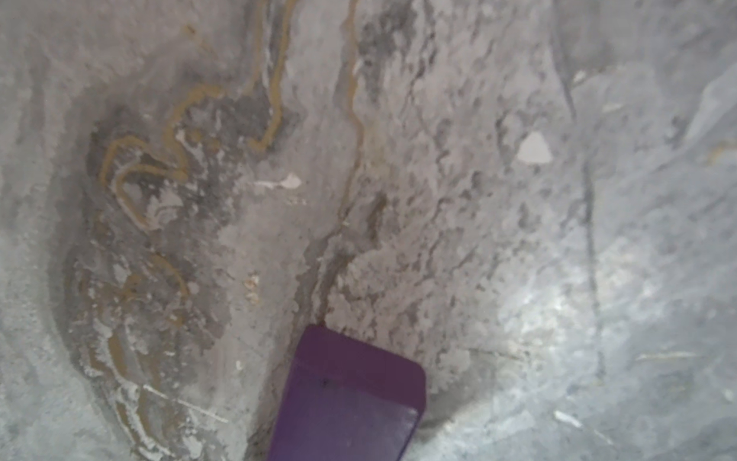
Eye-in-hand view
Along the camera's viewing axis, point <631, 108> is 0.075 meters out.
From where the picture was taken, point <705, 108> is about 0.074 meters away.
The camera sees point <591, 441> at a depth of 0.096 meters.
